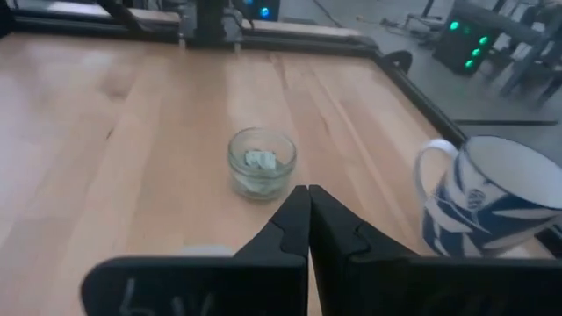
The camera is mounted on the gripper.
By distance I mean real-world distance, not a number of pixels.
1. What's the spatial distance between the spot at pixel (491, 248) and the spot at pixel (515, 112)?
3222 millimeters.
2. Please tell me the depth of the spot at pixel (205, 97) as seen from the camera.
444 millimeters.
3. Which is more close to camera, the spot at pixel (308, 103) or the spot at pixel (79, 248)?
The spot at pixel (79, 248).
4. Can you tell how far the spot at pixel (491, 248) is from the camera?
245 millimeters.
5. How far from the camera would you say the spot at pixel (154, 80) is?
459 millimeters.
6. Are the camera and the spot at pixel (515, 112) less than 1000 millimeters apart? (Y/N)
N.
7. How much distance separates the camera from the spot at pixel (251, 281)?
34 millimeters.
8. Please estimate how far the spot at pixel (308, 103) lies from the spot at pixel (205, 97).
167 millimeters.
